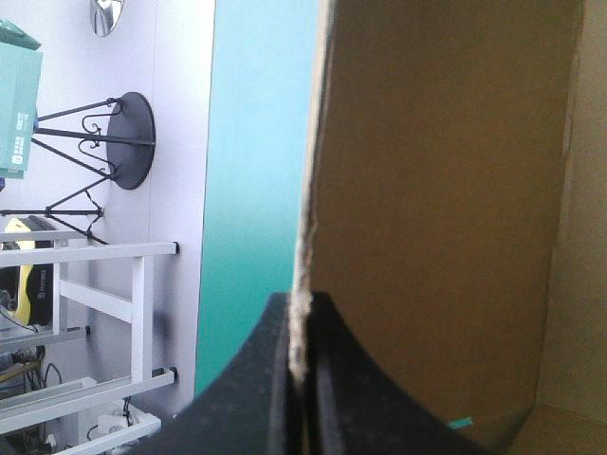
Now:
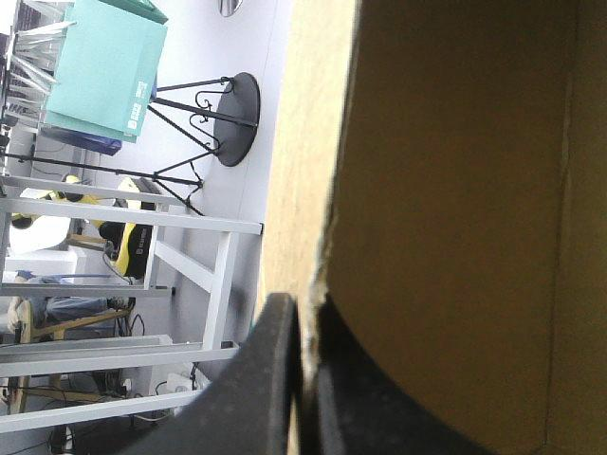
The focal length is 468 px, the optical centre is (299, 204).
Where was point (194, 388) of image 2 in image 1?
[130, 424]
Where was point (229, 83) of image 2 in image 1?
[116, 104]
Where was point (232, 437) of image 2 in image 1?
on the gripper
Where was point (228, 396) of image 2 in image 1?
on the gripper
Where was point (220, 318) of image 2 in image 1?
[145, 346]
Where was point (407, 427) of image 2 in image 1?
on the gripper
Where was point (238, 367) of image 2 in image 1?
on the gripper
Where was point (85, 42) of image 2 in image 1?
out of view
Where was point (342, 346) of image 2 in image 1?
on the gripper
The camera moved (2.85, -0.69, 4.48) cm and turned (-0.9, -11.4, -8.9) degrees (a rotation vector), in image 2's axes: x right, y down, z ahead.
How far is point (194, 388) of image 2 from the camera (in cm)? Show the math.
In image 1: (130, 424)
Lens distortion: small
Corrected for the turn = (130, 424) rotated by (0.9, 11.4, 8.9) degrees = (201, 383)
Shift in x = 201 − 194 = 7 px, too small to triangulate
Depth ≈ 282.1 cm
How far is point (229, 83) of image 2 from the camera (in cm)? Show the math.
In image 1: (116, 104)
Lens distortion: small
Corrected for the turn = (116, 104) rotated by (0.9, 11.4, 8.9) degrees = (233, 83)
Shift in x = 233 − 229 = 4 px, too small to triangulate
Depth ≈ 298.2 cm
